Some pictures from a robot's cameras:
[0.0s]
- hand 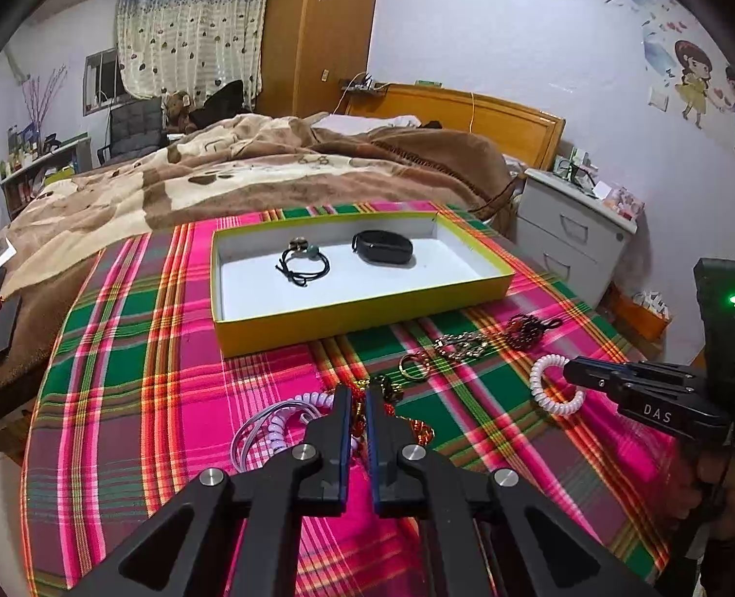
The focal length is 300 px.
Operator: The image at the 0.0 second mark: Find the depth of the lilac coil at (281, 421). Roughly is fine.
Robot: 15 cm
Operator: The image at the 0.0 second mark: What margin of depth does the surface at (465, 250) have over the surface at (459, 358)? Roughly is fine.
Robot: 13 cm
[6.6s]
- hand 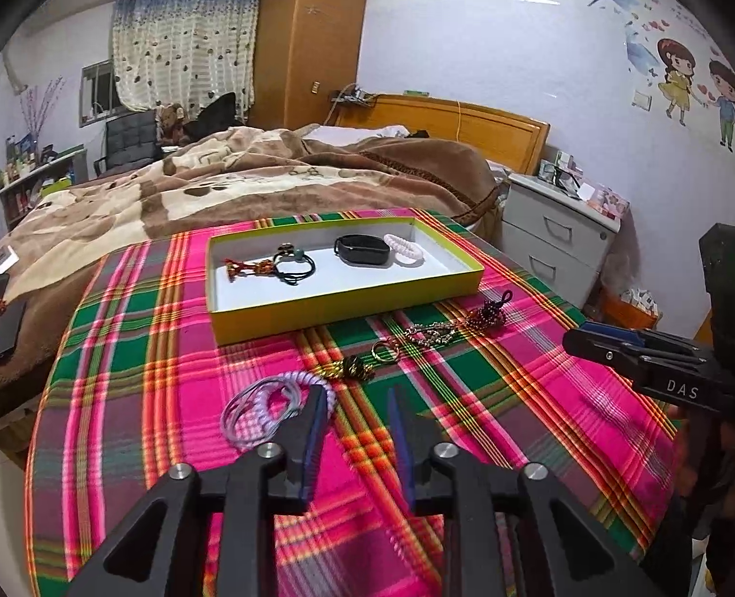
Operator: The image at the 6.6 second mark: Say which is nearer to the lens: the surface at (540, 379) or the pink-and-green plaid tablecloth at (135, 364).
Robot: the pink-and-green plaid tablecloth at (135, 364)
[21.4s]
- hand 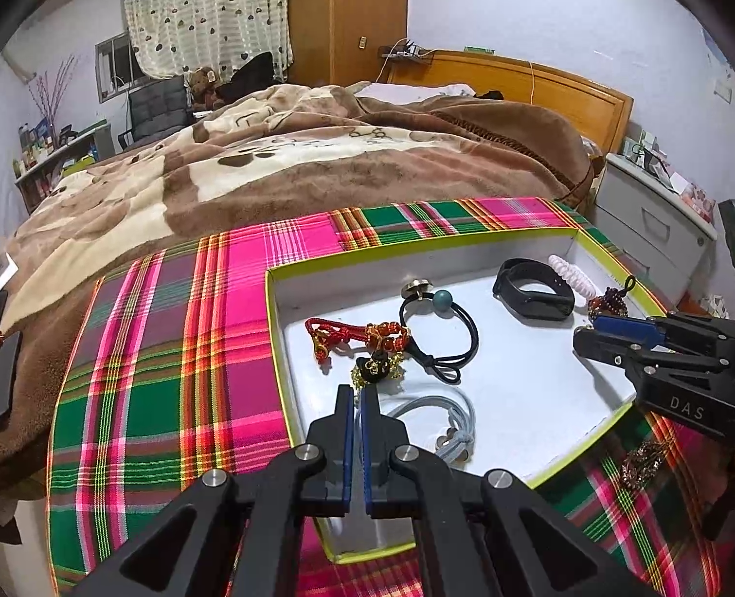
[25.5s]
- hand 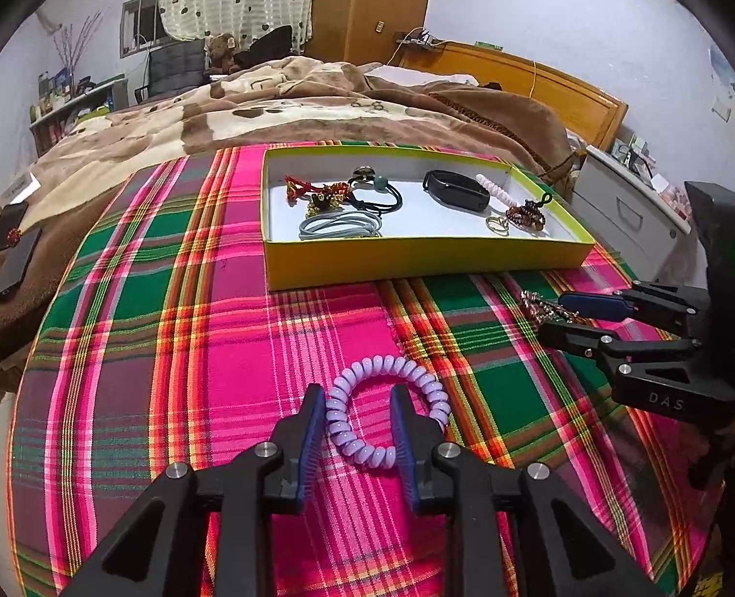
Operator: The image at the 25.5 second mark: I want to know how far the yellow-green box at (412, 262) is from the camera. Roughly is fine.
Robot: 18 cm
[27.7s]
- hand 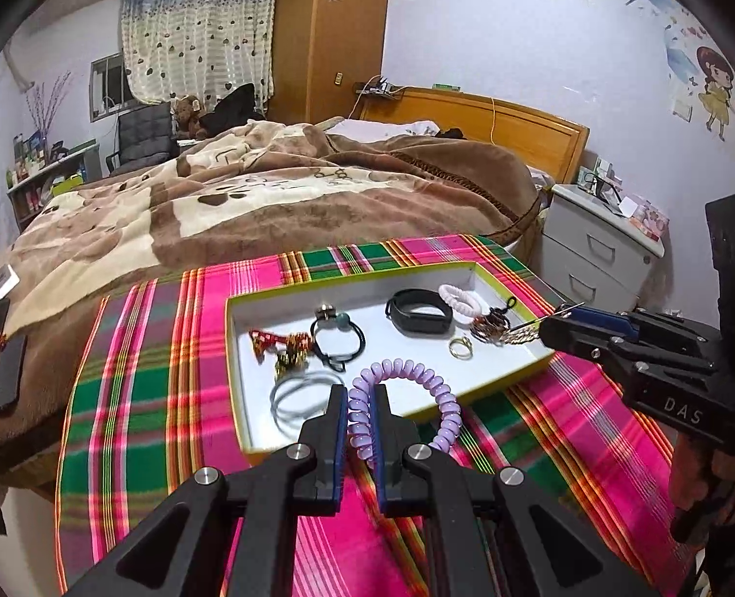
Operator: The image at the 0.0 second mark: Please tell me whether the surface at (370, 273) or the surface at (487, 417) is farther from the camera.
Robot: the surface at (370, 273)
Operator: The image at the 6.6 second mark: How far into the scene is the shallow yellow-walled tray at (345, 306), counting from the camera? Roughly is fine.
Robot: 25 cm
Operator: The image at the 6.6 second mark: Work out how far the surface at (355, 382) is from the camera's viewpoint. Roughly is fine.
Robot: 21 cm
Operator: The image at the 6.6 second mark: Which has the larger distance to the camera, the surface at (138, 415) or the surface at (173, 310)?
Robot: the surface at (173, 310)
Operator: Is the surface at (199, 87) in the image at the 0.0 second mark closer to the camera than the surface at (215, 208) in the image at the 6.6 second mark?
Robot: no
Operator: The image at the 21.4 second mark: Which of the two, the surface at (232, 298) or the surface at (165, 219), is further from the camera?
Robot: the surface at (165, 219)
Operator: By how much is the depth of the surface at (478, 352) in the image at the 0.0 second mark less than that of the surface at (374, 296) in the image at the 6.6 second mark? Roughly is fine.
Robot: 4 cm
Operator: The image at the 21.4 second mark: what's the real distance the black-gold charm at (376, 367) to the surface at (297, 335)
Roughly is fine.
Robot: 6 cm
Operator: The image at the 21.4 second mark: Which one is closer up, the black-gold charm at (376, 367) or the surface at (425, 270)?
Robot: the black-gold charm at (376, 367)
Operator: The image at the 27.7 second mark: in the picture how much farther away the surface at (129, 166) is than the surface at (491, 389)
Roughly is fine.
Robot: 118 cm
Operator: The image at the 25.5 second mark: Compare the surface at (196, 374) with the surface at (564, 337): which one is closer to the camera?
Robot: the surface at (196, 374)
